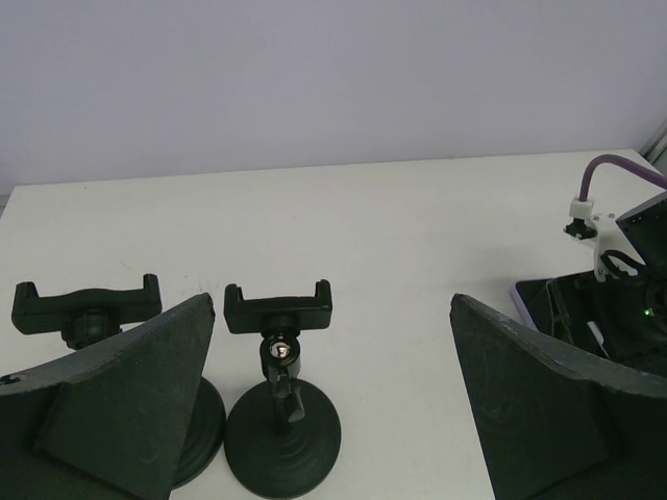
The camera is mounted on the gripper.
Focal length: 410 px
> How far does the camera sit from the surface at (x=64, y=382)? (in cm) Round it.
7
> How far is the surface at (x=242, y=144) from me, looking through this camera? (in cm) Round it.
63
> how far is it the surface at (x=292, y=74) to the surface at (x=187, y=170)
(in cm) Round it.
23
> what depth is the surface at (x=350, y=443) at
(in cm) Round it.
40
> Find the depth of the surface at (x=187, y=170). (in cm) Round it.
64
> Checking: how far is the surface at (x=292, y=74) from my camera right now? (in cm) Round it.
56
> what is distance of the surface at (x=161, y=35) to the camera
(in cm) Round it.
49
> Estimate how far from the lens the surface at (x=609, y=413) is. (in cm) Round it.
6
